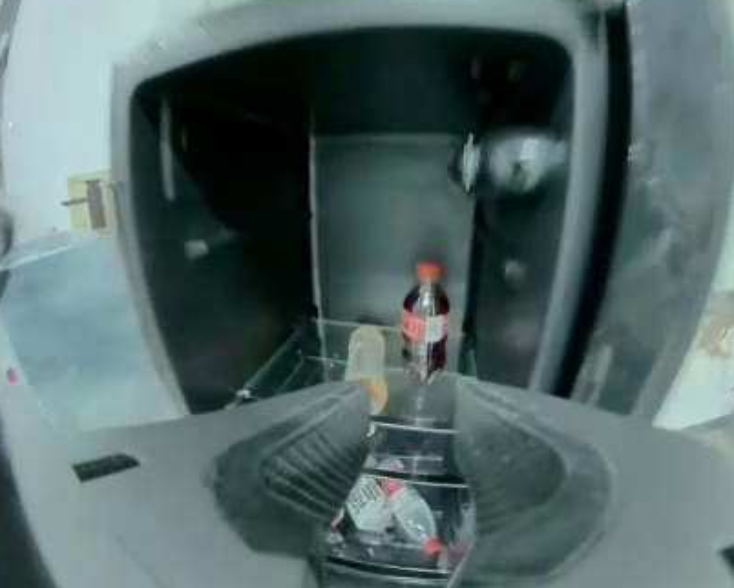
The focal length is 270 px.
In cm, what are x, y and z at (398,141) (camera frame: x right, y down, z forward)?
(4.3, -23.0, 37.4)

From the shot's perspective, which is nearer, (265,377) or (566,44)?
(566,44)

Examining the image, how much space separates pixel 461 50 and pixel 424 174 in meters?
0.276

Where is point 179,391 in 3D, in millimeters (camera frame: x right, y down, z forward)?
(-199, 108, 275)

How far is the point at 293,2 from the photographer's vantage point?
4.10 inches

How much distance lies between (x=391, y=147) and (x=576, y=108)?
1.104 feet

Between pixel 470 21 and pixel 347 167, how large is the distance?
34.5 centimetres

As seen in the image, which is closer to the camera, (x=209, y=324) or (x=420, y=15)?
(x=420, y=15)

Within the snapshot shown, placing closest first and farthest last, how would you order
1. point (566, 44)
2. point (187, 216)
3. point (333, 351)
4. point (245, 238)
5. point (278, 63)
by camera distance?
point (566, 44) < point (278, 63) < point (187, 216) < point (245, 238) < point (333, 351)

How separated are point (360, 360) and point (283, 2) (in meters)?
0.431

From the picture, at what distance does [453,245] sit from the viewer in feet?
1.377

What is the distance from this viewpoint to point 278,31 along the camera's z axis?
0.382 feet

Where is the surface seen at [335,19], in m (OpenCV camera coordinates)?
(-0.025, -0.144, 0.105)

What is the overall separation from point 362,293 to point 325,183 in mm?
201

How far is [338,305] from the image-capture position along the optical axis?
526 millimetres

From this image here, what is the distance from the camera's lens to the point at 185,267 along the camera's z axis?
26.3cm

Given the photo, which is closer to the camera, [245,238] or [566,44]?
[566,44]

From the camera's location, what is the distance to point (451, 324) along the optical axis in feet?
1.563

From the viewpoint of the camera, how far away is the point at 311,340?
513 millimetres

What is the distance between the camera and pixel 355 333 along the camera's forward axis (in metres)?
0.508

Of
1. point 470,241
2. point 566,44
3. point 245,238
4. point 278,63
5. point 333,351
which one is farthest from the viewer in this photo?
point 333,351

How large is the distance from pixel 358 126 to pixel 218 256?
247 mm

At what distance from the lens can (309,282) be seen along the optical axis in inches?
19.82
